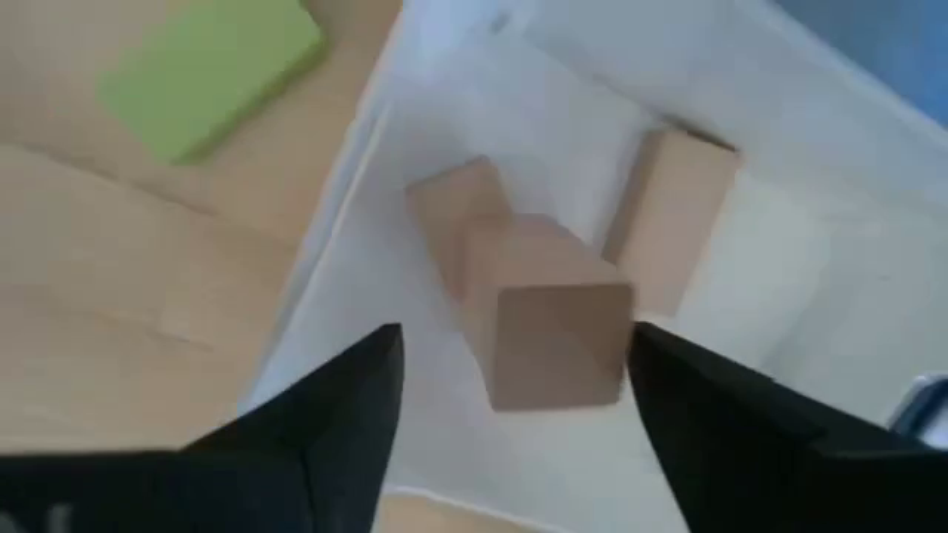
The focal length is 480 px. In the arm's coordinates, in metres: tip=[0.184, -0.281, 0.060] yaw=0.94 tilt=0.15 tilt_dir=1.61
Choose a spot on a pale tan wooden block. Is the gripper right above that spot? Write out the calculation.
Pale tan wooden block: pixel (548, 320)
Going straight down, the gripper lands at: (521, 348)
Offset right in the picture: about 0.004 m
Offset up in the picture: about 0.010 m
Picture right, in the arm's axes = (cos(yaw), sin(yaw)) = (cos(0.94), sin(0.94)) = (0.590, 0.808)
Picture up, in the arm's axes = (-sin(yaw), cos(yaw)) = (-0.808, 0.590)
Move = offset right * picture right + offset up * picture up = 0.004 * (0.590, 0.808) + 0.010 * (-0.808, 0.590) = (-0.006, 0.009) m
New position = tip + move = (0.184, -0.281) + (-0.006, 0.009) = (0.178, -0.272) m
Distance to move = sqrt((-0.006)^2 + 0.009^2) = 0.011 m
Lined up (within 0.02 m)? 0.011 < 0.02, so yes
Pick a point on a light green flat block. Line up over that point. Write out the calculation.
Light green flat block: pixel (208, 74)
Going straight down, the gripper lands at: (521, 348)
Offset right in the picture: about -0.081 m
Offset up in the picture: about 0.063 m
Picture right, in the arm's axes = (cos(yaw), sin(yaw)) = (cos(0.94), sin(0.94)) = (0.590, 0.808)
Picture up, in the arm's axes = (-sin(yaw), cos(yaw)) = (-0.808, 0.590)
Move = offset right * picture right + offset up * picture up = -0.081 * (0.590, 0.808) + 0.063 * (-0.808, 0.590) = (-0.099, -0.028) m
New position = tip + move = (0.184, -0.281) + (-0.099, -0.028) = (0.085, -0.309) m
Distance to move = sqrt((-0.099)^2 + (-0.028)^2) = 0.103 m
Lined up to begin with (within 0.02 m)? 0.103 >= 0.02, so no
